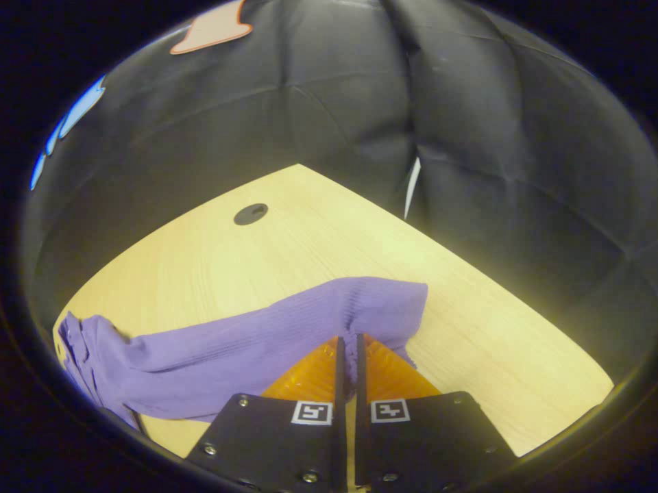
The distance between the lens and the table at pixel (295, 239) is 9.0 inches.
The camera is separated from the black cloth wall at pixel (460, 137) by 11.8 inches.
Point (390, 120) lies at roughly 15.4 inches from the camera.
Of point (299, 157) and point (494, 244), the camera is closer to point (494, 244).
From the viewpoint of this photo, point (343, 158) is 18.0 inches away.
